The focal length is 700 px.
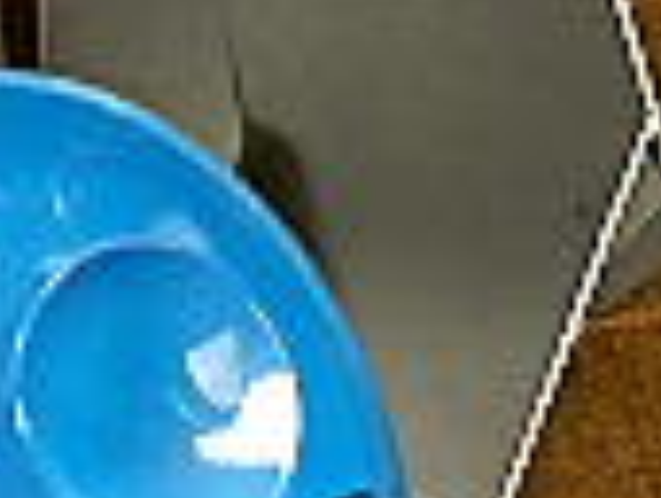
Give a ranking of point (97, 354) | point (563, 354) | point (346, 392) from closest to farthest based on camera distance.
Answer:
point (346, 392) → point (97, 354) → point (563, 354)

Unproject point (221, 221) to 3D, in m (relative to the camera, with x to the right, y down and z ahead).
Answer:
(-0.026, -0.006, 0.162)

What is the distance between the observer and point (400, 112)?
1.393 ft

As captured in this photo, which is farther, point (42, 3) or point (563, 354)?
point (42, 3)

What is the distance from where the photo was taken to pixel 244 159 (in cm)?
45.6

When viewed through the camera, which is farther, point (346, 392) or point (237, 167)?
point (237, 167)

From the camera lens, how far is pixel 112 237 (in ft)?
0.586

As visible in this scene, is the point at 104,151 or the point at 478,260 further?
the point at 478,260

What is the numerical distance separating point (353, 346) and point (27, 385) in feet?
0.332

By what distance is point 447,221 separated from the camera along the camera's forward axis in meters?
0.410

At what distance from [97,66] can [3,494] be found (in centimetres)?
43.4

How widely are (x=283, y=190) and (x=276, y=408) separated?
28.5cm

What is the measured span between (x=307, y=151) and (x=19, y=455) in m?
0.290

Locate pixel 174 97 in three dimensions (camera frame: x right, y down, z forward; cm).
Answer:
(-11.6, -11.4, 51.3)

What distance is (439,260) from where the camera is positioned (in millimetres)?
409

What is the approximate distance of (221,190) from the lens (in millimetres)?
137

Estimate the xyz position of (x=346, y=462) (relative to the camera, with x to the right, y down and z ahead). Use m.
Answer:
(0.003, 0.048, 0.161)

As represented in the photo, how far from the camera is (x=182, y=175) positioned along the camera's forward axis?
0.507 ft

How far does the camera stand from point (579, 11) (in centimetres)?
39.5

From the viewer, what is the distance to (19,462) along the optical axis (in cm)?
18.6

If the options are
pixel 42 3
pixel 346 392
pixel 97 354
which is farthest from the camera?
pixel 42 3

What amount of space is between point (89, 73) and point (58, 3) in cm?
7.9

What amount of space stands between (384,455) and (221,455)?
6.4 centimetres
